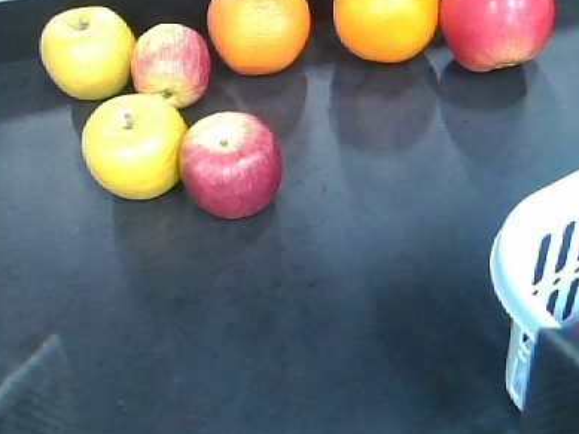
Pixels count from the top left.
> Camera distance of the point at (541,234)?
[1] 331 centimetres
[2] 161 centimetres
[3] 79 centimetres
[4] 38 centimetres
4
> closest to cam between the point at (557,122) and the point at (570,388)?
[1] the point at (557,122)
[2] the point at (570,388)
2
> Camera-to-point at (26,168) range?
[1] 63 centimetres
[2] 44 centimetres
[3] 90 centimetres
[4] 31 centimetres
1
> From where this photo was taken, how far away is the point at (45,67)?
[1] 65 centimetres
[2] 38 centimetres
1
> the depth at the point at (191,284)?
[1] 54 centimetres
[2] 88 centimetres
1
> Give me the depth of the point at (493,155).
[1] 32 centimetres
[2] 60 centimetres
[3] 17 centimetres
2
